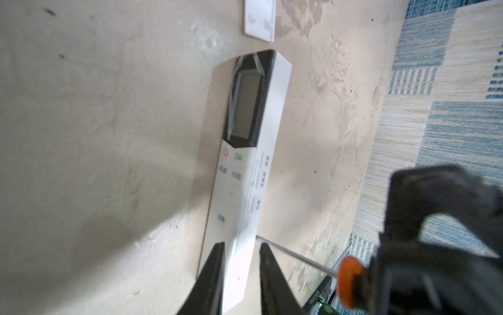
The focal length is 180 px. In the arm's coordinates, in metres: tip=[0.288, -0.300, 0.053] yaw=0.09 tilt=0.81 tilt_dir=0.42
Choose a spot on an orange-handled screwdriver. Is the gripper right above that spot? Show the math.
Orange-handled screwdriver: at (350, 281)
Going straight down, the gripper lands at: (200, 222)
Gap right in the picture ≈ 0.014 m
Gap up in the picture ≈ 0.008 m (as if seen from straight overhead; perspective puts the point's pixel below the landing spot)
Picture right, in the arm's axes = (cos(yaw), sin(yaw)) = (cos(0.09), sin(0.09)) = (0.996, 0.090)
Picture up, in the arm's axes = (-sin(yaw), cos(yaw)) = (-0.090, 0.996)
Move = gap right * picture right + gap up * picture up = 0.014 * (0.996, 0.090) + 0.008 * (-0.090, 0.996) = (0.013, 0.009) m
New position = tip + move = (0.288, -0.300) + (0.013, 0.009) = (0.301, -0.291) m
Length of the move = sqrt(0.013^2 + 0.009^2) = 0.016 m
Lined up (within 0.02 m)? 0.016 < 0.02, so yes
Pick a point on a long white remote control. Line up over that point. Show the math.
Long white remote control: at (274, 122)
Going straight down, the gripper lands at: (200, 222)
Gap right in the picture ≈ 0.035 m
Gap up in the picture ≈ 0.062 m
Picture right, in the arm's axes = (cos(yaw), sin(yaw)) = (cos(0.09), sin(0.09)) = (0.996, 0.090)
Picture up, in the arm's axes = (-sin(yaw), cos(yaw)) = (-0.090, 0.996)
Move = gap right * picture right + gap up * picture up = 0.035 * (0.996, 0.090) + 0.062 * (-0.090, 0.996) = (0.029, 0.065) m
New position = tip + move = (0.288, -0.300) + (0.029, 0.065) = (0.317, -0.235) m
Length of the move = sqrt(0.029^2 + 0.065^2) = 0.071 m
Lined up before moving (within 0.02 m)? 0.071 >= 0.02, so no
